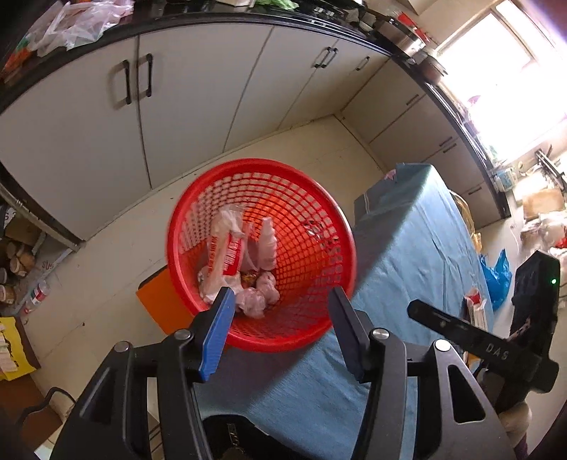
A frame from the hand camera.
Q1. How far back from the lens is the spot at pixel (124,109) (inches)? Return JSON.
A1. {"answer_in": 14.5}

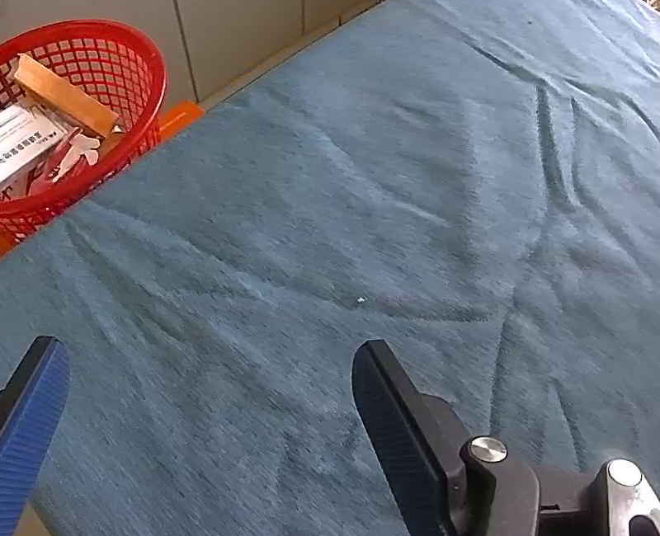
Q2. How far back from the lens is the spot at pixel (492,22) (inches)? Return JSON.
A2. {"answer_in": 15.4}

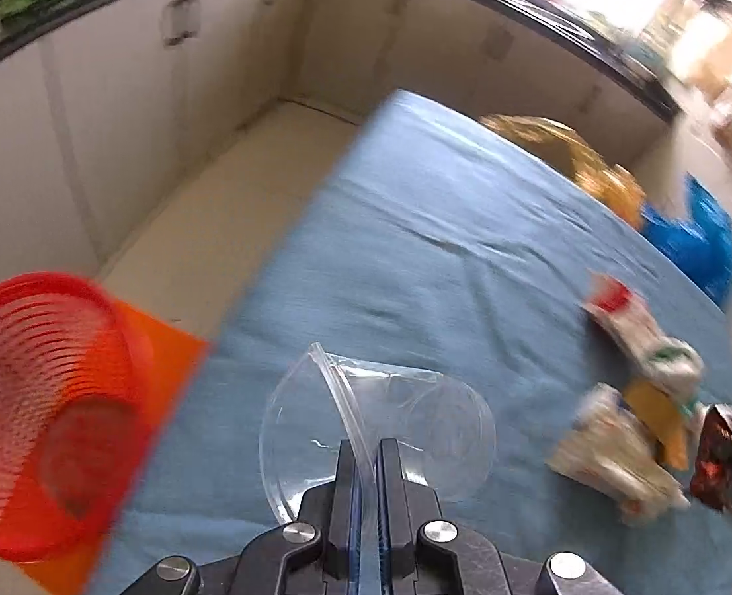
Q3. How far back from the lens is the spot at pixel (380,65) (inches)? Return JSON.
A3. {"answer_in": 56.3}

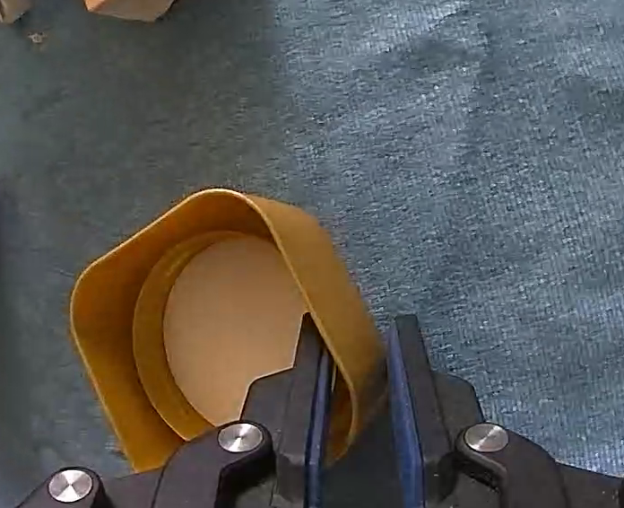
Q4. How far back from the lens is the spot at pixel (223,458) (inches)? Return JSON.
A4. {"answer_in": 3.1}

